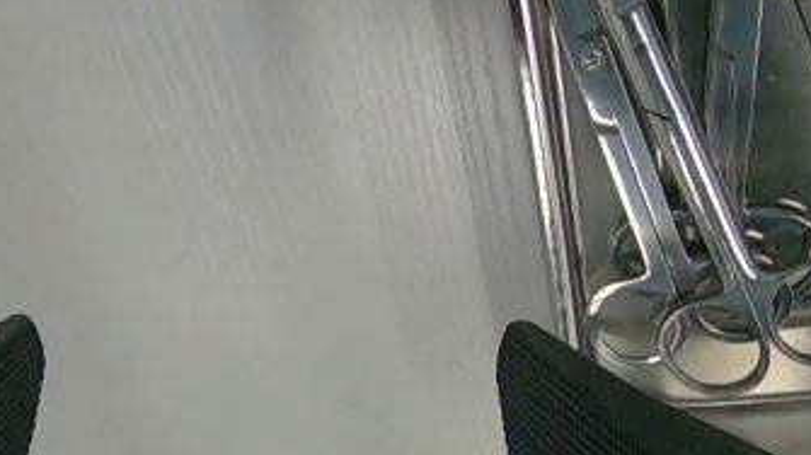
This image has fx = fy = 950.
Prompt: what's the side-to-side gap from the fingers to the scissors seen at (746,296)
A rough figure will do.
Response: 13 centimetres right, approximately.

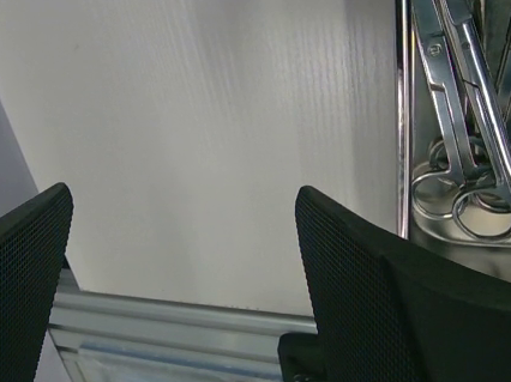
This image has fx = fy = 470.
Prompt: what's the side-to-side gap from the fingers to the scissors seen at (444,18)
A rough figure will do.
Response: 11 centimetres right, approximately.

